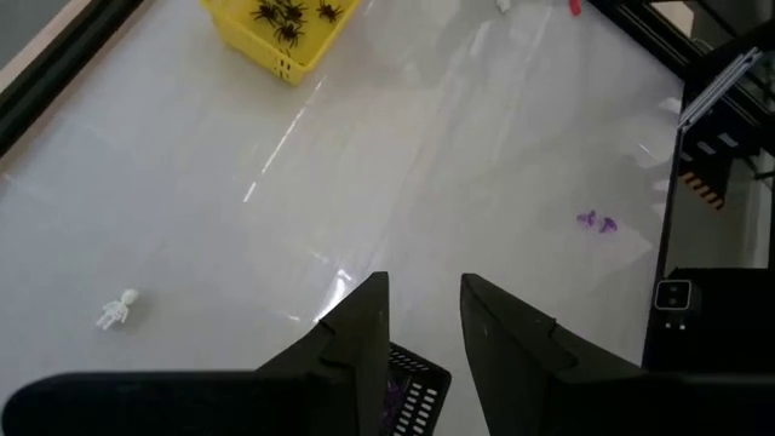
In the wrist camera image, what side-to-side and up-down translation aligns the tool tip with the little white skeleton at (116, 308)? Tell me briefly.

Just 234 mm to the left and 118 mm down.

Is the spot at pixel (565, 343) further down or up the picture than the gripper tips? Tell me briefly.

The spot at pixel (565, 343) is further down in the picture.

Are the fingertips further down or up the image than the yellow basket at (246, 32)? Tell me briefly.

The fingertips are further down in the image.

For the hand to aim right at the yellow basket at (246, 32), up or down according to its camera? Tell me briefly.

Direction: up.

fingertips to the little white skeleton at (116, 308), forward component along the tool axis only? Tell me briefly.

176 mm more.

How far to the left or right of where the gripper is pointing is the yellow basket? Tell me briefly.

That's 143 mm to the left.

